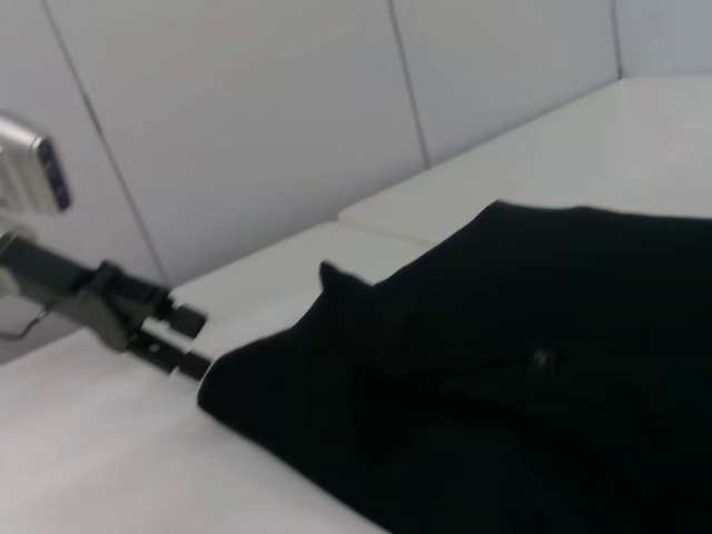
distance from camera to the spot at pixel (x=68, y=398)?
It's about 584mm away.
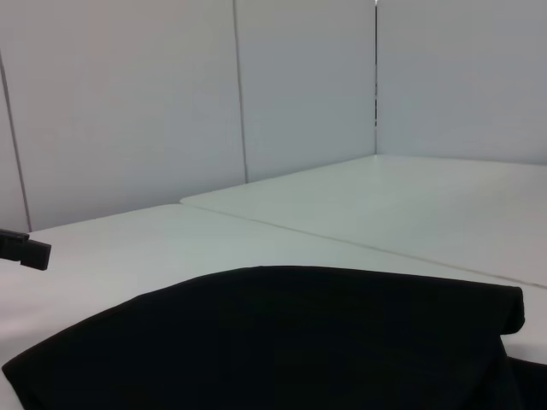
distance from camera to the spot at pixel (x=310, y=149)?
It's about 1120mm away.
